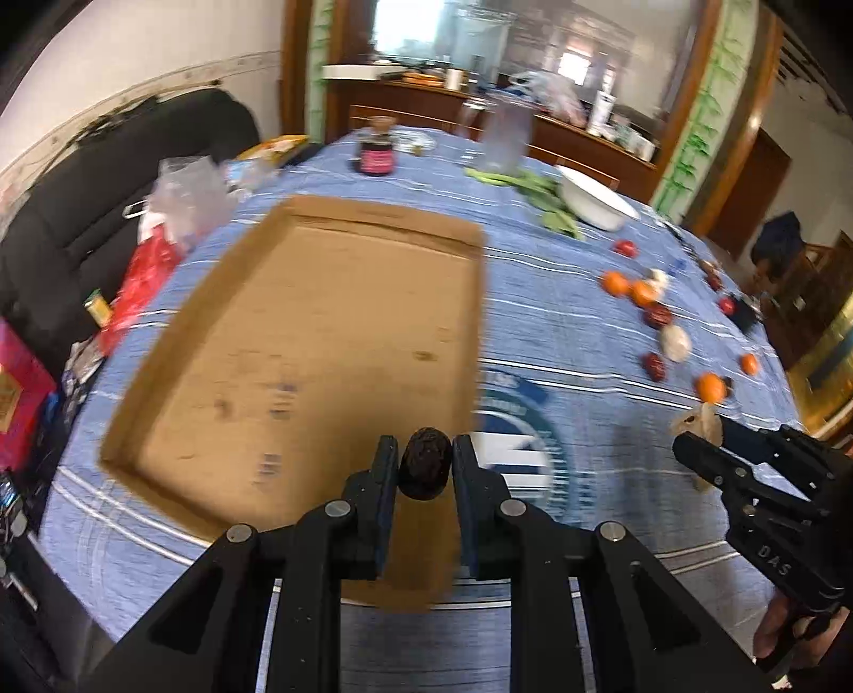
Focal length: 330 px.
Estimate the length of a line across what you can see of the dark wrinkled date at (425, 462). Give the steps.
Actual size ≈ 2.8 cm
Endpoints: (417, 500), (433, 427)
Size in the image = √((433 − 417)² + (500 − 427)²) = 75 px
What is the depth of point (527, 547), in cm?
6.3
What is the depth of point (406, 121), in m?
0.926
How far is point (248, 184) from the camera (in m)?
0.765
